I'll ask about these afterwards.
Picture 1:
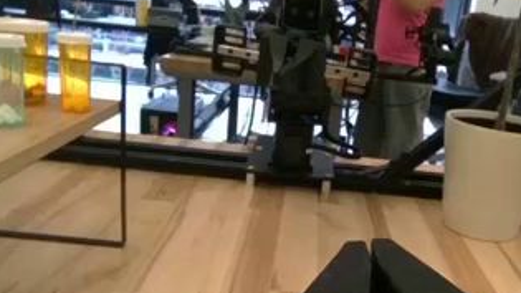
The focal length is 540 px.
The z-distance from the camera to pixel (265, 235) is 59.9 cm.
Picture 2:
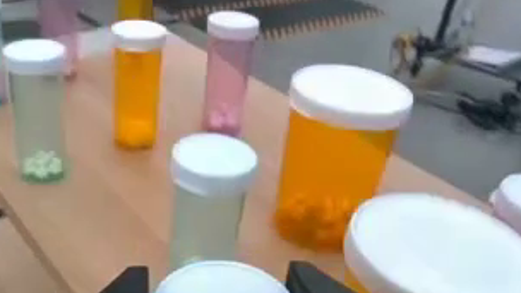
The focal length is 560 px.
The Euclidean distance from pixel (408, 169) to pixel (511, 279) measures 17.3 cm.
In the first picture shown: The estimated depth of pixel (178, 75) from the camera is 212.3 cm.
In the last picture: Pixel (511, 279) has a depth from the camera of 13.7 cm.
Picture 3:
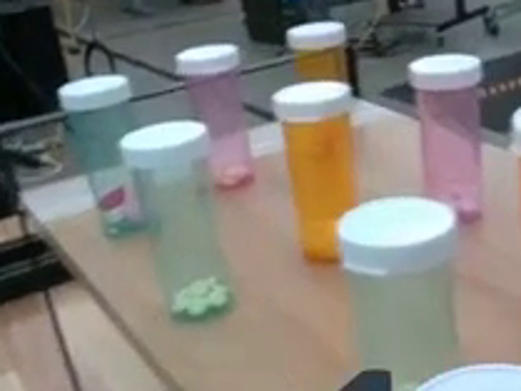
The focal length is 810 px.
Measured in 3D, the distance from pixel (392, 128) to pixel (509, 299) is 20.1 cm.
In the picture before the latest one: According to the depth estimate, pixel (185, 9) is 368.8 cm from the camera.
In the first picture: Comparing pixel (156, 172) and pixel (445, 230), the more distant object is pixel (156, 172).
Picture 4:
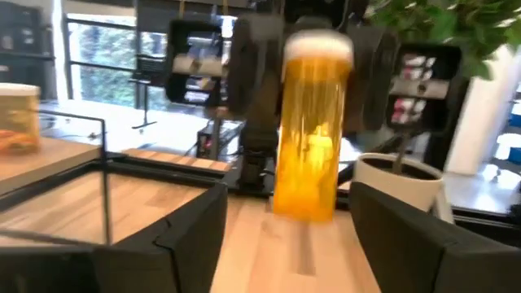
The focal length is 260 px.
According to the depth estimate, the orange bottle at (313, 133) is 9.3 cm from the camera.
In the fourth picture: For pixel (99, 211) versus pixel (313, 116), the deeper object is pixel (99, 211).
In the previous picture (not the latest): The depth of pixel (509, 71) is 397.3 cm.
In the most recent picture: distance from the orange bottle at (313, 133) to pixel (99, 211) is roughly 47.3 cm
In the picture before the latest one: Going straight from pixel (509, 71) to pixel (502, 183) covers 386.1 cm.
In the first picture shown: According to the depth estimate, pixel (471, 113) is 67.8 cm from the camera.
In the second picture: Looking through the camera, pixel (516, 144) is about 273.6 cm away.
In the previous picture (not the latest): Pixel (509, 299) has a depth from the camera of 25.0 cm.
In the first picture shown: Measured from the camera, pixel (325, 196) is 73.4 cm away.
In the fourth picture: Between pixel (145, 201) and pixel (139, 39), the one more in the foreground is pixel (145, 201).
